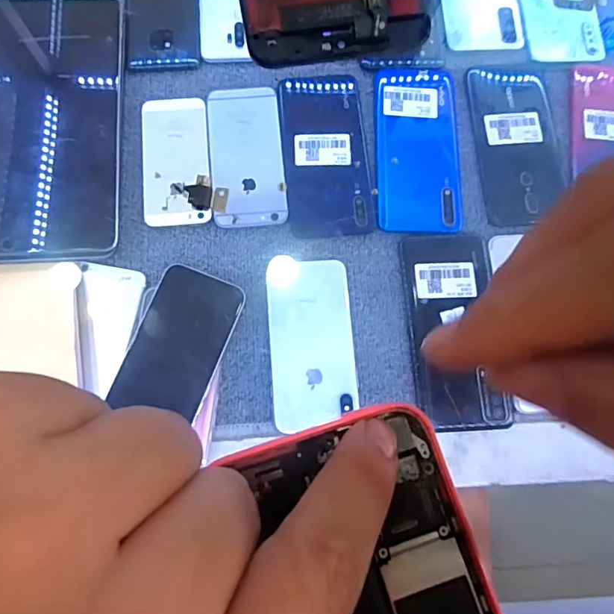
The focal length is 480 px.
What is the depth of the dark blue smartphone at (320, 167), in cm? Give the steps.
Opposite edges: (318, 77), (334, 237)
Actual size across the line of sight ≈ 14.7 cm
Apparent size = √((334 − 318)² + (237 − 77)²) = 161 px
Distance from the camera = focal length × actual size ÷ apparent size = 480 × 14.7 ÷ 161 = 43.8 cm
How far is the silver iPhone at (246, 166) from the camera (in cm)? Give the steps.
Opposite edges: (240, 89), (252, 227)
Actual size across the line of sight ≈ 12.6 cm
Apparent size = √((252 − 240)² + (227 − 89)²) = 139 px
Distance from the camera = focal length × actual size ÷ apparent size = 480 × 12.6 ÷ 139 = 43.5 cm
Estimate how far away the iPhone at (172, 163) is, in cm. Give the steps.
Opposite edges: (173, 99), (177, 226)
Actual size across the line of sight ≈ 11.5 cm
Apparent size = √((177 − 173)² + (226 − 99)²) = 127 px
Distance from the camera = focal length × actual size ÷ apparent size = 480 × 11.5 ÷ 127 = 43.5 cm
